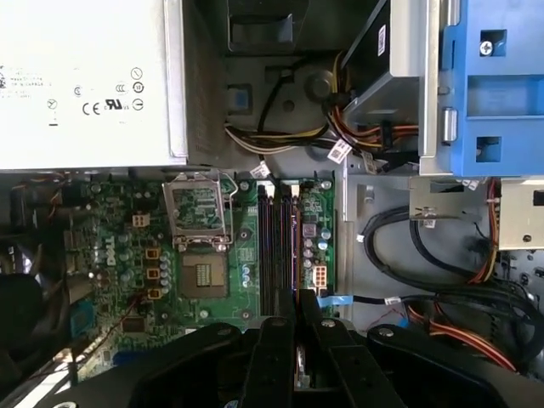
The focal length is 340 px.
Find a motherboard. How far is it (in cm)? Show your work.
Location: (172, 251)
Edge pixels: (91, 278), (333, 249)
Size in pixels = √((333 − 91)² + (278 − 249)²) = 244 px
Physical size ≈ 22.2 cm
Distance from the camera = focal length × physical size ÷ size in pixels = 340 × 22.2 ÷ 244 = 30.9 cm
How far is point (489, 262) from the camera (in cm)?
25.9
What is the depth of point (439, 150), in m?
0.151
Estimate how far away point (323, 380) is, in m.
0.100
